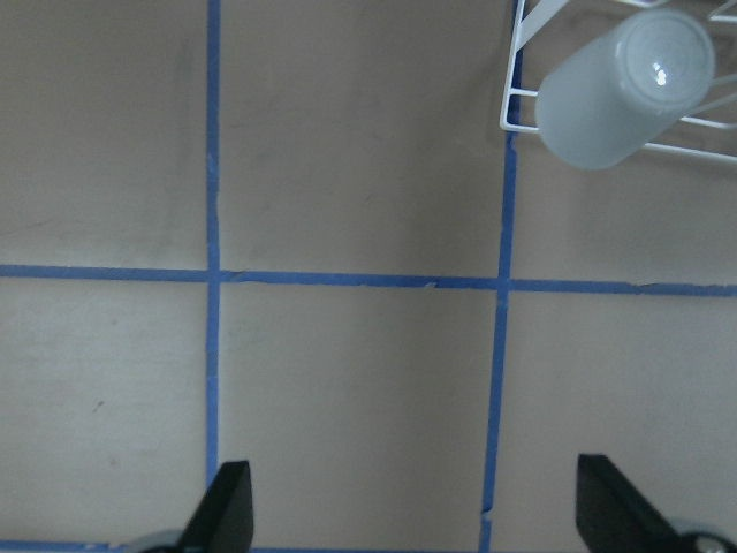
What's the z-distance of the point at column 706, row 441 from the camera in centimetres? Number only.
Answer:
45.8
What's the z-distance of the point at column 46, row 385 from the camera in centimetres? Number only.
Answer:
44.5
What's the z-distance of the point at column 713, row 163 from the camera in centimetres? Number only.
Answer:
43.0
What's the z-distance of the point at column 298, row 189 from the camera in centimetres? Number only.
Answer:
42.9
